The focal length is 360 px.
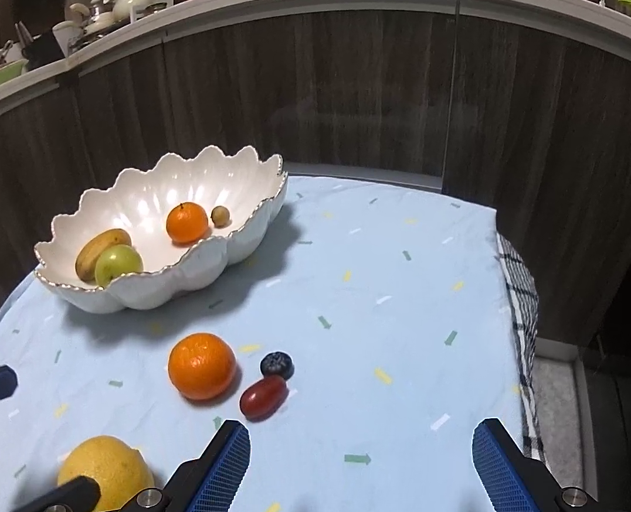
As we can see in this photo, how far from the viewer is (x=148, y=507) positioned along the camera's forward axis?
63 millimetres

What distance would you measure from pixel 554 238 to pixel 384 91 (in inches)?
16.31

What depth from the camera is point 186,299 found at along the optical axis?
0.313 metres

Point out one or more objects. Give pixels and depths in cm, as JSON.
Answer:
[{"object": "checked cloth", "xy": [522, 299], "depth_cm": 27.1}, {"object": "table", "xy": [385, 333], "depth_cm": 25.2}]

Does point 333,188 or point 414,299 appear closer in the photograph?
point 414,299

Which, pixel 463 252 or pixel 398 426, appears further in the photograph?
pixel 463 252

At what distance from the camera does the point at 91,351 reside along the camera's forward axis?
10.53 inches

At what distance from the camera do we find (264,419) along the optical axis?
0.667 ft

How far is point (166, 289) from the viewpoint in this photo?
26.6cm

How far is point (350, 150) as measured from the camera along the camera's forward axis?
2.183ft

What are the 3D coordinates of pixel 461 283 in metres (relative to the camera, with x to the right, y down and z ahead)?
(0.122, 0.021, 0.286)

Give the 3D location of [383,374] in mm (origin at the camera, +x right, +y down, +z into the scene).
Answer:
(43, 76, 221)

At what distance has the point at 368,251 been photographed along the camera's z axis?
0.346 m

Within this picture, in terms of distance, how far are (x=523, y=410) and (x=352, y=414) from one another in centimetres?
10.8

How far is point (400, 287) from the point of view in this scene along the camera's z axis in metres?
0.294

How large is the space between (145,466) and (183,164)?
0.396 m

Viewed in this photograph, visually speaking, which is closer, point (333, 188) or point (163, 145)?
point (333, 188)

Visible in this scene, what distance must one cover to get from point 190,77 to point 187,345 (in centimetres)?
67.5
